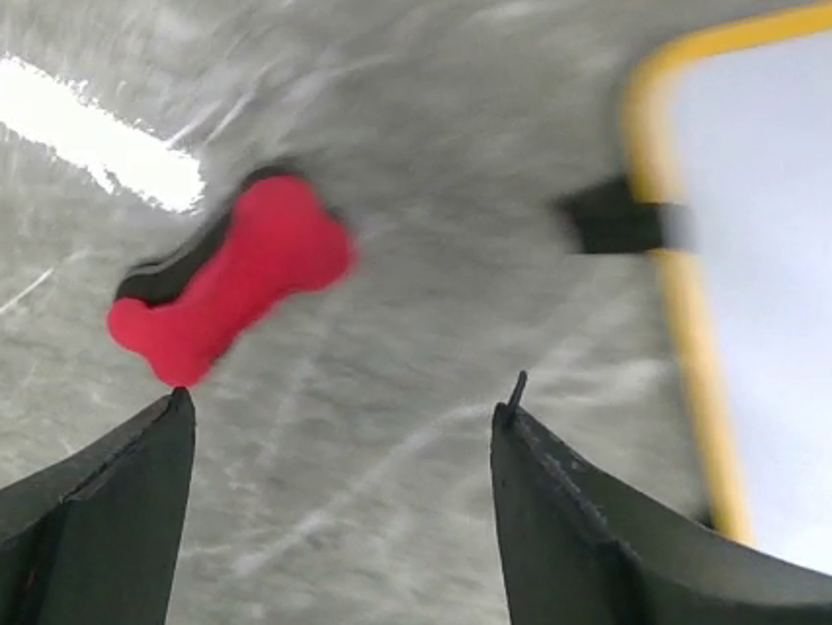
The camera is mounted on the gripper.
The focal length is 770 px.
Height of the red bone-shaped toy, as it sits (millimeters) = 25
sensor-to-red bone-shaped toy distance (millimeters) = 217
